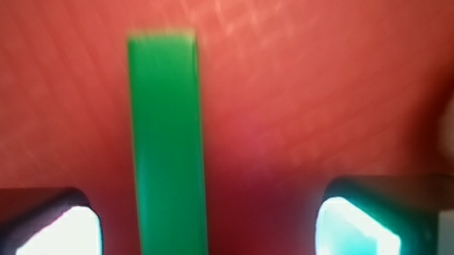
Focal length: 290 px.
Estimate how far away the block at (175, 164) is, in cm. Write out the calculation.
Real size: about 1.9 cm
Endpoints: (134, 167), (203, 163)
Apparent size = sqrt((203 - 134)^2 + (167 - 163)^2) = 69 px
Distance from the camera = focal length * real size / apparent size = 290 * 1.9 / 69 = 8.0 cm
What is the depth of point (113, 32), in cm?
9.3
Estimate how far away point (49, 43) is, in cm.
9.3
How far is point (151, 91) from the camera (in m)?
0.077
